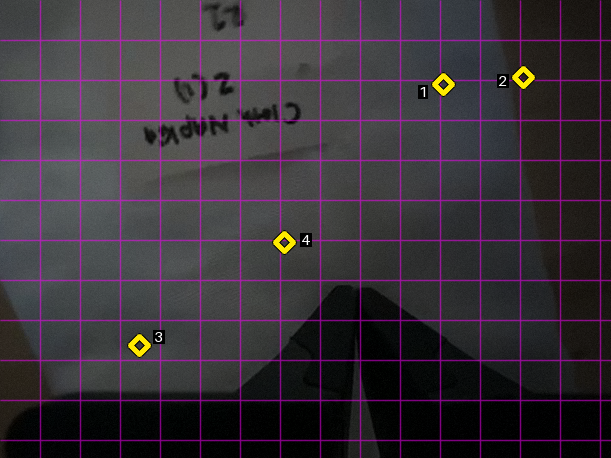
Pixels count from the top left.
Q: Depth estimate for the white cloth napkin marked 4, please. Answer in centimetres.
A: 10.7 cm
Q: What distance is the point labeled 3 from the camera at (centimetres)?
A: 10.6 cm
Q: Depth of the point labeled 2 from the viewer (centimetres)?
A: 11.5 cm
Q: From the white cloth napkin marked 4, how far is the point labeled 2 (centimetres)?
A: 8.2 cm
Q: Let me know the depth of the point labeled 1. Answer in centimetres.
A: 10.8 cm
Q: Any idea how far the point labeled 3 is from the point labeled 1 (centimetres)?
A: 10.5 cm
